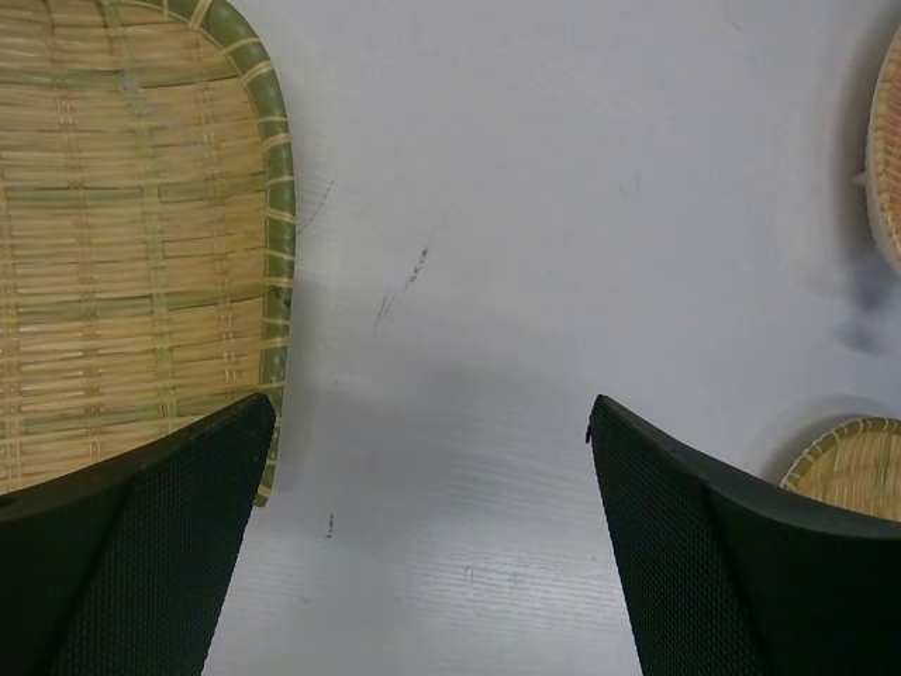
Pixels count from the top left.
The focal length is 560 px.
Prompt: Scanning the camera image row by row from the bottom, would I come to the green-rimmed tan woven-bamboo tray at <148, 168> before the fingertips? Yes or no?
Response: No

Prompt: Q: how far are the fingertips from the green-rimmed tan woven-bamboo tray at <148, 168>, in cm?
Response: ~16 cm

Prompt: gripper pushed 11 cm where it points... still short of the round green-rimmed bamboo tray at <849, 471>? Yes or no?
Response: No

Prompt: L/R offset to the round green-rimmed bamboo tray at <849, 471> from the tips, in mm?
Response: Right 254 mm

